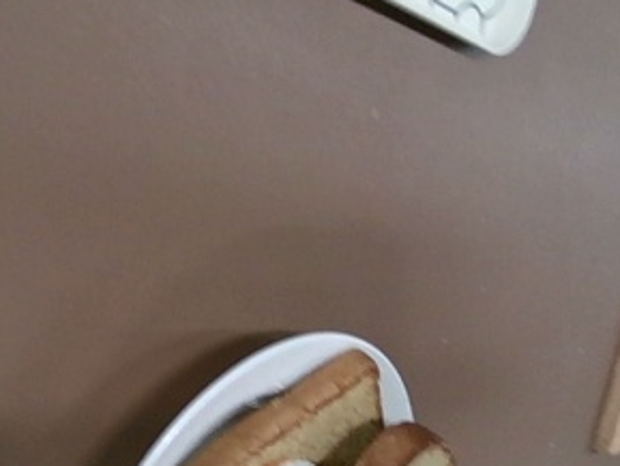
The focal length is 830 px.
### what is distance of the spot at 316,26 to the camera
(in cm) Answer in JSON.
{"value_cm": 37.2}

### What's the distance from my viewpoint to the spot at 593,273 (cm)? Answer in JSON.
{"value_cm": 70.4}

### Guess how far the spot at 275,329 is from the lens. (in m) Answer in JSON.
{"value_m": 0.400}

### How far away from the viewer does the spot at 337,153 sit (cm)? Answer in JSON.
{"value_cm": 40.4}

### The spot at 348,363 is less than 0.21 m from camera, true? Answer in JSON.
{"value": false}

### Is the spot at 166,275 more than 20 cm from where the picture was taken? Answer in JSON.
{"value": true}

